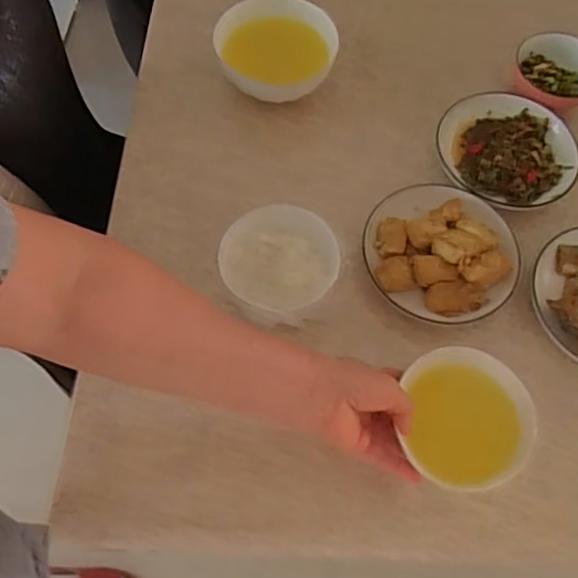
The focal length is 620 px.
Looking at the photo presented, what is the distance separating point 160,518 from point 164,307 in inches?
11.00

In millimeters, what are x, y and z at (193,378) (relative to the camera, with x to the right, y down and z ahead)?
(-68, 63, 448)

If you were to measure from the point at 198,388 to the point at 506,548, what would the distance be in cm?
35.9

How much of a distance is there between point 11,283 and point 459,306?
471 millimetres

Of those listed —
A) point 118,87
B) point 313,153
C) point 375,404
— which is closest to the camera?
point 375,404

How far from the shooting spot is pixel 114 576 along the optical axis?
1224 millimetres

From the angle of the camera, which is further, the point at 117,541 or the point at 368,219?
the point at 368,219

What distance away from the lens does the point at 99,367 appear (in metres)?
0.417

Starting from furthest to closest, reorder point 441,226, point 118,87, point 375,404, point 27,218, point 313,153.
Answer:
point 118,87
point 313,153
point 441,226
point 375,404
point 27,218

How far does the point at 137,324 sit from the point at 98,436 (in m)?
0.267

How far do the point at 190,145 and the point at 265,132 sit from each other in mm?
99

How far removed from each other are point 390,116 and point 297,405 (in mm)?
474

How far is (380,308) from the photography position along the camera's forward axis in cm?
70.3

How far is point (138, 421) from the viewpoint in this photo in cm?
64.1

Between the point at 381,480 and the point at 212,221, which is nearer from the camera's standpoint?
the point at 381,480

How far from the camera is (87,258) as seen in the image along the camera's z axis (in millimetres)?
388

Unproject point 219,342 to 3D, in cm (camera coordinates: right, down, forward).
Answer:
(-5.0, 3.8, 44.8)

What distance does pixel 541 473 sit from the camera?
62.8cm

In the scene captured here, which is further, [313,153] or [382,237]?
[313,153]

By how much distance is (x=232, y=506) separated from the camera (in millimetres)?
618

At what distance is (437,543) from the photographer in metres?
0.605

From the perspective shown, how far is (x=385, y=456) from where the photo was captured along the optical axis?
56.9 centimetres

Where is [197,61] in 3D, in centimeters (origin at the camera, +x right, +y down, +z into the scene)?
(-12.2, -30.2, 80.2)
